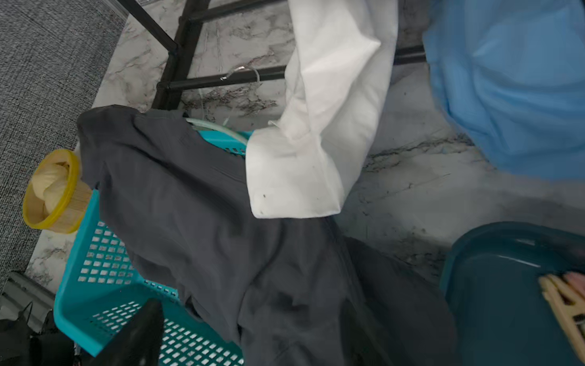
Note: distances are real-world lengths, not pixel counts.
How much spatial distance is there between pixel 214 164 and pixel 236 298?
14.4 centimetres

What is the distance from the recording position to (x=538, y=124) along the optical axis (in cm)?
27.0

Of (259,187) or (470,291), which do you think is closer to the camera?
(259,187)

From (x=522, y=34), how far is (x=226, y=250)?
299mm

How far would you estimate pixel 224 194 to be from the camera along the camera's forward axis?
0.296m

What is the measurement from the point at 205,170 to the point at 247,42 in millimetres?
309

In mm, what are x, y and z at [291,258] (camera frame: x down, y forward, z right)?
(60, 237, -3)

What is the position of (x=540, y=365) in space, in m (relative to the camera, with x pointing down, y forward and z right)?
(0.137, 0.262, 0.199)

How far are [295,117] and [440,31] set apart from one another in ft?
0.687

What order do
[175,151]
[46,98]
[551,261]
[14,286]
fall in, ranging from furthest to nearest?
[46,98] → [14,286] → [175,151] → [551,261]

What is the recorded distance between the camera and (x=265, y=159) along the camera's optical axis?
247mm

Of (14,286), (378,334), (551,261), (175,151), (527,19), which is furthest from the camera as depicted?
(14,286)

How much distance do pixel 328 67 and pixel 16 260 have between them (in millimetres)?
816

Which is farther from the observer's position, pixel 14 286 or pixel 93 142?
pixel 14 286

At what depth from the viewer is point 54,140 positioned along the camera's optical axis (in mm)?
603

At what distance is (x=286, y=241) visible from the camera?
0.247 metres

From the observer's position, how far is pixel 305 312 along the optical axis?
20.8 centimetres

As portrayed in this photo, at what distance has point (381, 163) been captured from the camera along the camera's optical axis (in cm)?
35.0

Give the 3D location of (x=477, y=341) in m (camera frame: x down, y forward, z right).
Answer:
(0.131, 0.277, 0.162)

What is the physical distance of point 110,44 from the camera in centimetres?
70.7

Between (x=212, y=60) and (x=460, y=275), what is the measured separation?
51.1 centimetres

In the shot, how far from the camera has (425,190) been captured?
1.073 feet

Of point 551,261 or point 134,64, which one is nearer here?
point 551,261
